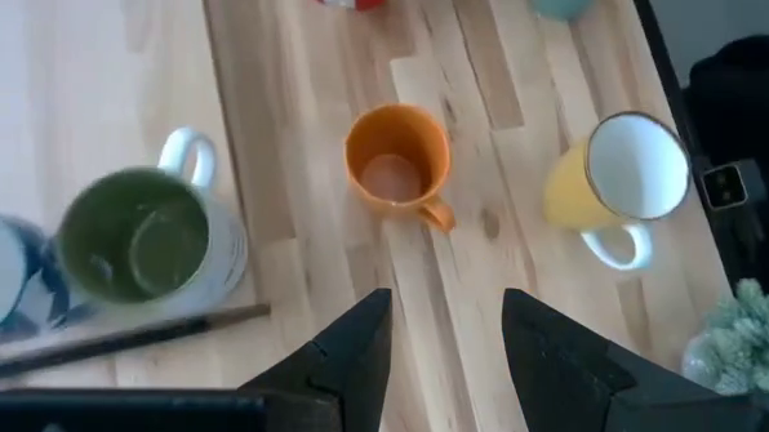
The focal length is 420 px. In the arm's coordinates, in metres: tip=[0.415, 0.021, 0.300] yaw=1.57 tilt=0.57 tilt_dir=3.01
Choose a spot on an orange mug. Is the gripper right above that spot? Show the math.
Orange mug: pixel (396, 147)
Spot straight below the gripper: (402, 321)
Offset right in the picture ≈ -0.007 m
Offset up in the picture ≈ 0.171 m
Picture right, in the arm's axes = (cos(yaw), sin(yaw)) = (cos(1.57), sin(1.57)) = (0.001, 1.000)
Picture up, in the arm's axes = (-sin(yaw), cos(yaw)) = (-1.000, 0.001)
Move = offset right * picture right + offset up * picture up = -0.007 * (0.001, 1.000) + 0.171 * (-1.000, 0.001) = (-0.171, -0.007) m
Goal = tip + move = (0.415, 0.021) + (-0.171, -0.007) = (0.244, 0.014) m
Distance to move = sqrt((-0.171)^2 + (-0.007)^2) = 0.171 m
Lined up (within 0.02 m)? 0.171 >= 0.02, so no
